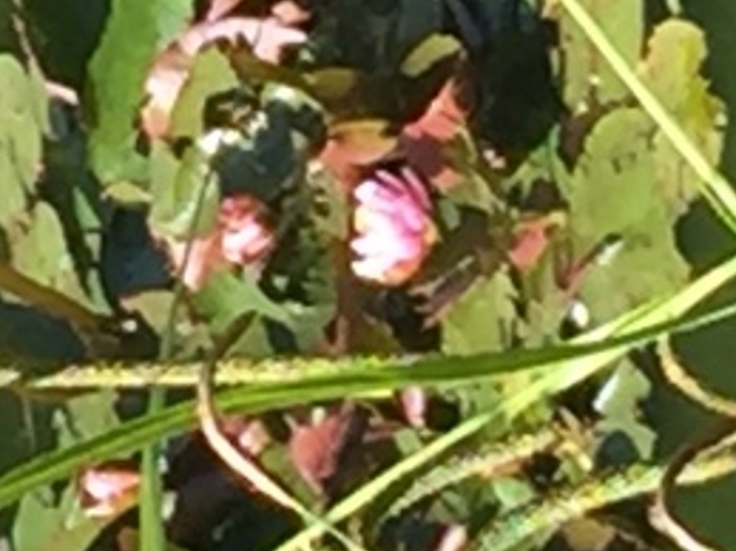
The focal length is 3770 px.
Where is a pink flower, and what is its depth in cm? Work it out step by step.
Position in the image: (390, 225)
Opposite edges: (382, 282), (399, 168)
Size in the image = √((399 - 382)² + (282 - 168)²) = 115 px
Real size ≈ 12.5 cm
Distance = focal length × real size / size in the image = 3770 × 12.5 / 115 = 409.8 cm
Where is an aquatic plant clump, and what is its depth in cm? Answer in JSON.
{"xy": [314, 245], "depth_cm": 420.1}
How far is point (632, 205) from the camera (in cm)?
411.6
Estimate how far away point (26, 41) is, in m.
4.337
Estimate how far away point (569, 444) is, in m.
4.003
